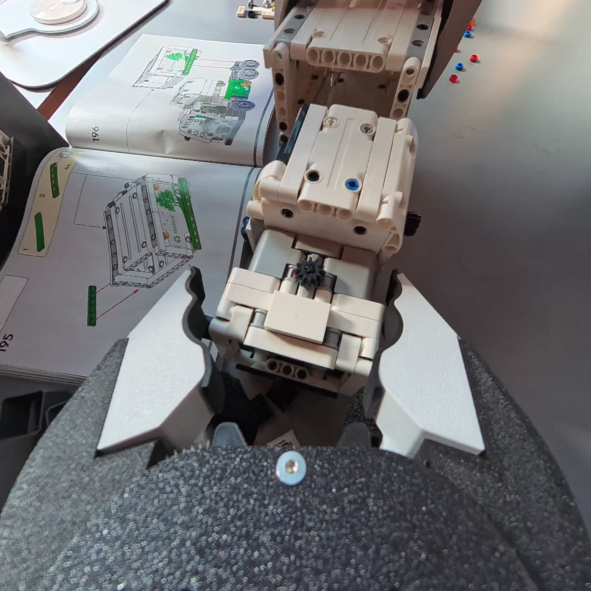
(1) From the camera, how far is pixel column 365, row 318? Report lengths in cm. Roughly is fine. Answer in JSON.
Solution: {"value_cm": 11}
(2) I'd like the distance from the camera to pixel column 96, row 111. Report lengths in cm. Roughly is fine. Answer in JSON.
Solution: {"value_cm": 22}
(3) What's the depth of pixel column 294, row 412 in this frame? Report lengths in cm. Roughly is fine. Answer in JSON.
Solution: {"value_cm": 16}
